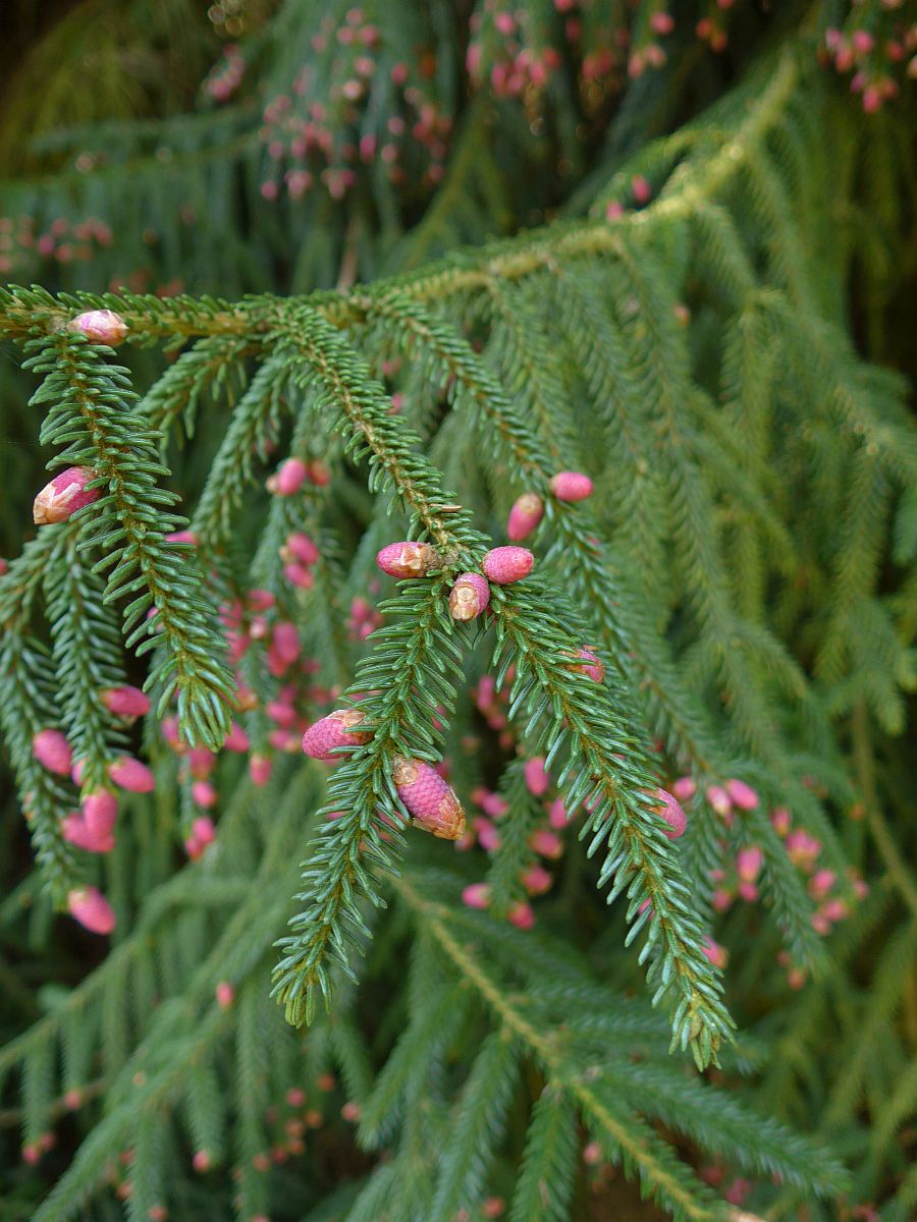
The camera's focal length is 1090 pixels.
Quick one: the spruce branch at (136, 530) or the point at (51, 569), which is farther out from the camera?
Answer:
That's the point at (51, 569).
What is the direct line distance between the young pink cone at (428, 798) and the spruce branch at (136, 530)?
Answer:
Close to 6.9 centimeters.
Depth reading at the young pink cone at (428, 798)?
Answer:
Maybe 17.7 centimeters.
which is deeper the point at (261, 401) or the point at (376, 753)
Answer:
It would be the point at (261, 401).
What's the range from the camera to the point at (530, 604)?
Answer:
19.1 centimeters.
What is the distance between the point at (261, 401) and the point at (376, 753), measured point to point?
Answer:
I'd say 9.8 centimeters.
